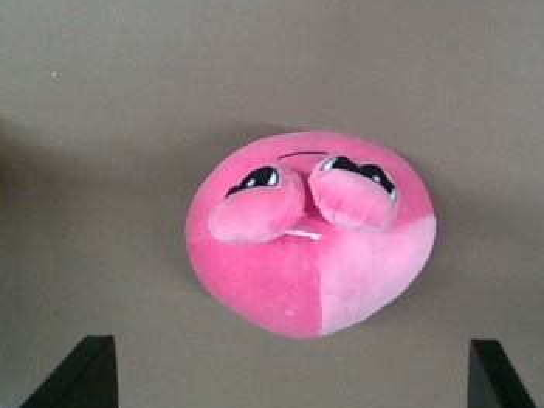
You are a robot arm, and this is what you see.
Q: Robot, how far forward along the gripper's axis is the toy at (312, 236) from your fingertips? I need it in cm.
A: About 21.5 centimetres, forward only.
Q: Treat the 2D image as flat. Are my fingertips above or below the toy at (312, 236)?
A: In the 2D image, the fingertips are below the toy at (312, 236).
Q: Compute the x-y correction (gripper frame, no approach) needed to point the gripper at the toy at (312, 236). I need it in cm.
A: Move the gripper 0.4 centimetres to the left and 2.9 centimetres down.
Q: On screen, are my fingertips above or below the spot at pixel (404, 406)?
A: In the photo, the fingertips are above the spot at pixel (404, 406).
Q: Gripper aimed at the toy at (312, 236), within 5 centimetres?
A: Yes.
